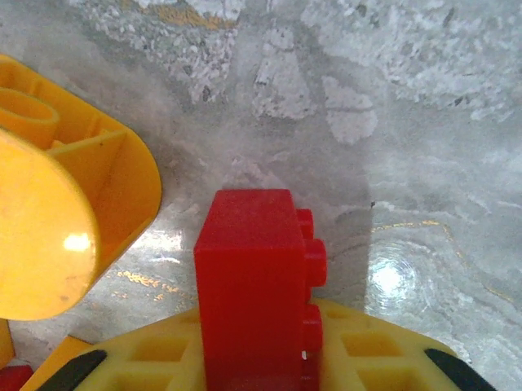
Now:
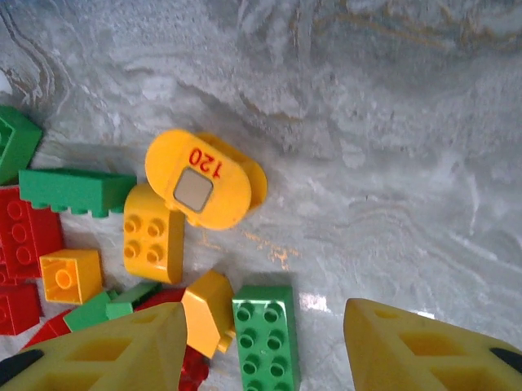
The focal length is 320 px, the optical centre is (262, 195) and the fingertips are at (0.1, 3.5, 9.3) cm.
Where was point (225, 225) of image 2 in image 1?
[47, 314]
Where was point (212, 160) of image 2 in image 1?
out of view
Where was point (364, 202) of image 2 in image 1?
[368, 213]
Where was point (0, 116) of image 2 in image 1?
out of view
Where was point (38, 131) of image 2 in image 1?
out of view
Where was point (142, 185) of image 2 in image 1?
out of view
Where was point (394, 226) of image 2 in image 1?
[420, 258]
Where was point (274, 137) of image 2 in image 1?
[168, 68]
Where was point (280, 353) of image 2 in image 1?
out of view
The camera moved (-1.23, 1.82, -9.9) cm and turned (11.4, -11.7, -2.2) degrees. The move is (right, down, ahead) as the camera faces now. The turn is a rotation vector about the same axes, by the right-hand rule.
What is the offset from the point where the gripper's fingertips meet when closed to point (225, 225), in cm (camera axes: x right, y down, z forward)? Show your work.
In image 1: (47, 314)
Lens distortion: small
Corrected for the turn = (47, 314) rotated by (-11.4, 11.7, 2.2) degrees = (112, 367)
Parallax in y = 367 − 225 = 142 px
Pixels from centre = 367 − 195 = 172 px
Depth = (focal length × move down − pixels from centre × move ahead) / parallax = (320 × 1.82 − 172 × (-9.9)) / 142 = (582.4 − (-1702.8)) / 142 = 2285.2 / 142 = 16.1 cm
Right of the camera = (x − centre x) × depth / focal length = (225 − 262) × 16.1 / 320 = -1.9 cm
Down from the camera = (y − centre y) × depth / focal length = (225 − 195) × 16.1 / 320 = 1.5 cm
Offset = (right, down, depth) − fingertips = (-1.9, 1.5, 16.1) − (0.1, 3.5, 9.3) = (-2.0, -2.0, 6.8) cm
Is that point where the fingertips would close? no
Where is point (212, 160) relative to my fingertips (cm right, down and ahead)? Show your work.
In image 1: out of view, so can't triangulate
Depth by eye ≈ 16.0 cm
Right of the camera = (x − centre x) × depth / focal length = (212 − 262) × 16.0 / 320 = -2.5 cm
Down from the camera = (y − centre y) × depth / focal length = (160 − 195) × 16.0 / 320 = -1.8 cm
Offset = (right, down, depth) − fingertips = (-2.5, -1.8, 16.0) − (0.1, 3.5, 9.3) = (-2.6, -5.3, 6.7) cm
Is that point where the fingertips would close? no
